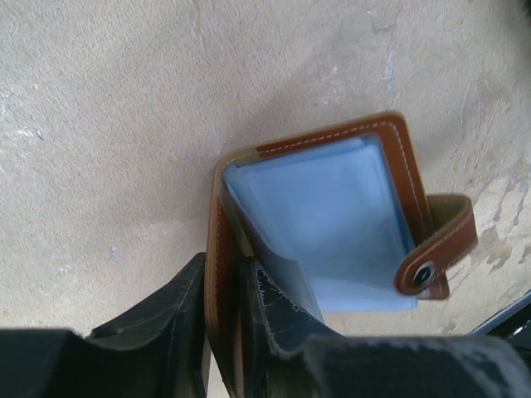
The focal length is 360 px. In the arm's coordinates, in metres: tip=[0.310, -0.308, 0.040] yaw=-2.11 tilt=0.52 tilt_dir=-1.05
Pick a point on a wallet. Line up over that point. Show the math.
Wallet: pixel (323, 209)
Where the gripper would land: (214, 231)
Gap right in the picture ≈ 0.034 m
Gap up in the picture ≈ 0.025 m
Picture right, in the arm's axes = (cos(yaw), sin(yaw)) = (cos(-2.11), sin(-2.11)) = (-0.513, -0.858)
Picture up, in the arm's axes = (-sin(yaw), cos(yaw)) = (0.858, -0.513)
Move = gap right × picture right + gap up × picture up = 0.034 × (-0.513, -0.858) + 0.025 × (0.858, -0.513) = (0.004, -0.042) m
Target = tip + move = (0.310, -0.308) + (0.004, -0.042) = (0.314, -0.350) m
Length of the move = √(0.004² + (-0.042)²) = 0.042 m
Lined up already (within 0.02 m)? 0.042 ≥ 0.02, so no
